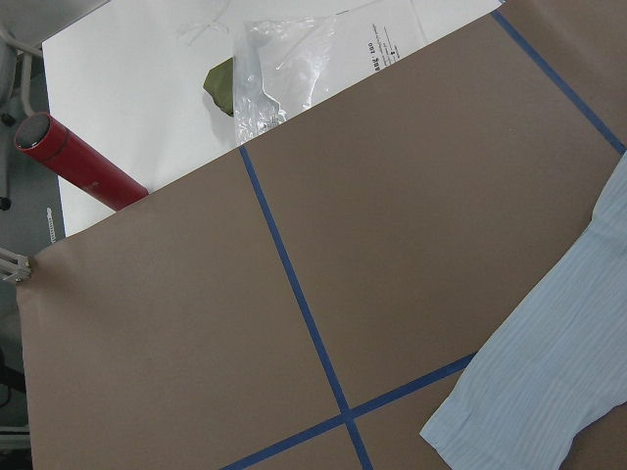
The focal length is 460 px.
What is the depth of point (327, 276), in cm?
55.2
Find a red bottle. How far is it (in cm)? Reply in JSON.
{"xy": [42, 137], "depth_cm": 62.5}
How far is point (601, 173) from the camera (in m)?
0.504
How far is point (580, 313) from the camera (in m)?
0.456
